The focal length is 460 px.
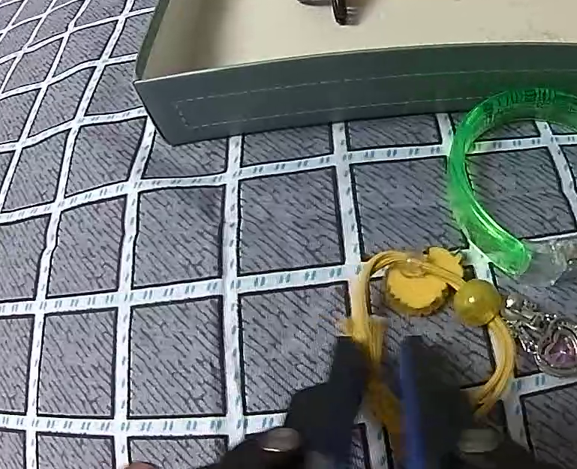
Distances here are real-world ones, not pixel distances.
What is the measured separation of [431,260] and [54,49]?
0.246 m

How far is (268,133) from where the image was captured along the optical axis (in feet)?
0.569

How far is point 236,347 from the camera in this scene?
136 millimetres

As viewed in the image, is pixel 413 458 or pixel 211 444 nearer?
pixel 413 458

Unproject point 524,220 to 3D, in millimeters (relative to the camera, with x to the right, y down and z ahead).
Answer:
(76, -4, 137)

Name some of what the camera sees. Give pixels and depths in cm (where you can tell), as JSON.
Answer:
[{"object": "grey tray", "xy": [451, 93], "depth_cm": 15.2}, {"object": "green bangle", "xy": [556, 184]}, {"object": "heart pendant", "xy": [561, 347], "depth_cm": 11.4}, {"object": "grey checked cloth", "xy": [150, 244], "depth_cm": 15.8}]

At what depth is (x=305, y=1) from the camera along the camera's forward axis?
20.7cm

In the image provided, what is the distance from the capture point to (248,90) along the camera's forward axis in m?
0.152

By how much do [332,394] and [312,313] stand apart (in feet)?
0.141

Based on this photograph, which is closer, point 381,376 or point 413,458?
point 413,458

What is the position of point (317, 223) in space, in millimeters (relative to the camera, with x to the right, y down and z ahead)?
(9, -4, 150)

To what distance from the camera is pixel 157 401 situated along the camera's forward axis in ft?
0.436

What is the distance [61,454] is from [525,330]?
15.3cm

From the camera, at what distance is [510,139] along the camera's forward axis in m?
0.154

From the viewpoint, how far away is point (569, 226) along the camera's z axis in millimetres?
133

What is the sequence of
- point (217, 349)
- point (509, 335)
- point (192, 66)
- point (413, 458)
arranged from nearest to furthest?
point (413, 458) < point (509, 335) < point (217, 349) < point (192, 66)

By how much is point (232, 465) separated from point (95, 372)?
8.7 centimetres

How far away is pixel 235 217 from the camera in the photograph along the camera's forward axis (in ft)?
0.517
